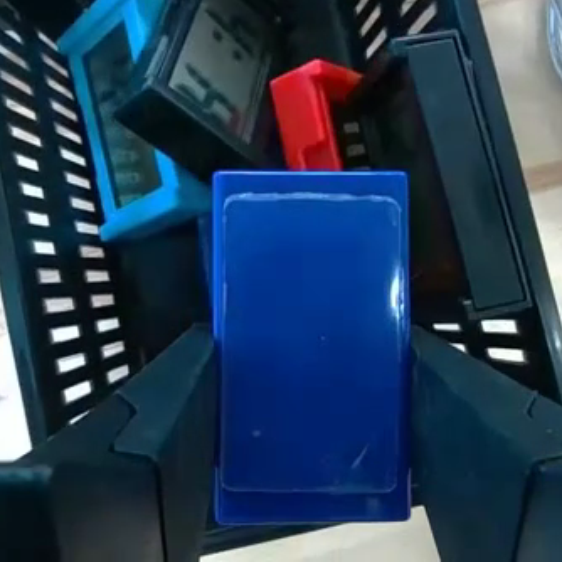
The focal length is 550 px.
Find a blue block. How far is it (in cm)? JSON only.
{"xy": [312, 352], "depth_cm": 8.9}
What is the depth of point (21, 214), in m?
0.119
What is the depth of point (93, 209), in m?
0.154
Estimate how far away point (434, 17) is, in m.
0.124
